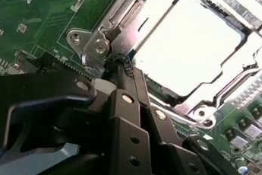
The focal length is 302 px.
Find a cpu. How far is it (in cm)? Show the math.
Pixel: (193, 44)
Opposite edges: (161, 85), (215, 13)
Size in the image = √((215 − 161)² + (85 − 13)²) = 90 px
Real size ≈ 4.4 cm
Depth = focal length × real size / size in the image = 302 × 4.4 / 90 = 14.8 cm
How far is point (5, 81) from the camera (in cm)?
9.7
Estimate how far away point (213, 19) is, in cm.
14.0
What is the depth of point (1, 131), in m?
0.078
